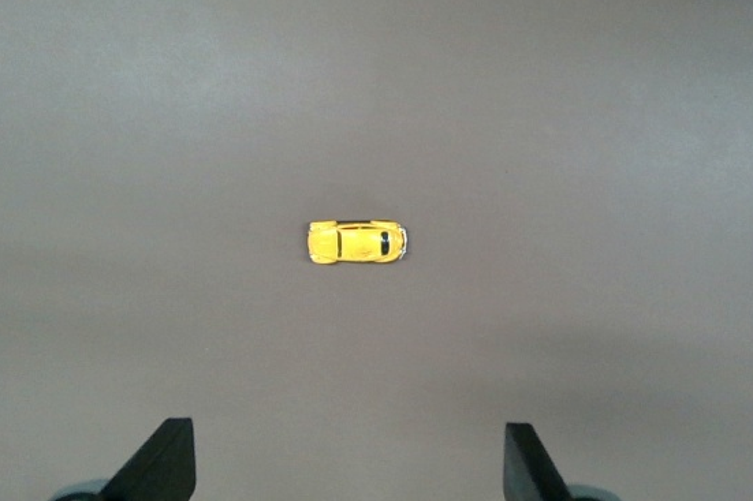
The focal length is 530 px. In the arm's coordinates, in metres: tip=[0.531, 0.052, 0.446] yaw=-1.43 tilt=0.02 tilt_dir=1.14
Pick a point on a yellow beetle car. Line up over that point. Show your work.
Yellow beetle car: at (377, 242)
Spot straight below the gripper: (383, 256)
Gap right in the picture ≈ -0.006 m
Gap up in the picture ≈ 0.017 m
Picture right, in the arm's axes = (cos(yaw), sin(yaw)) = (cos(-1.43), sin(-1.43)) = (0.140, -0.990)
Picture up, in the arm's axes = (-sin(yaw), cos(yaw)) = (0.990, 0.140)
Move = gap right × picture right + gap up × picture up = -0.006 × (0.140, -0.990) + 0.017 × (0.990, 0.140) = (0.016, 0.008) m
Target = tip + move = (0.531, 0.052) + (0.016, 0.008) = (0.547, 0.060) m
Distance to move = √(0.016² + 0.008²) = 0.018 m
Lined up before the move (within 0.02 m)? 0.018 < 0.02, so yes
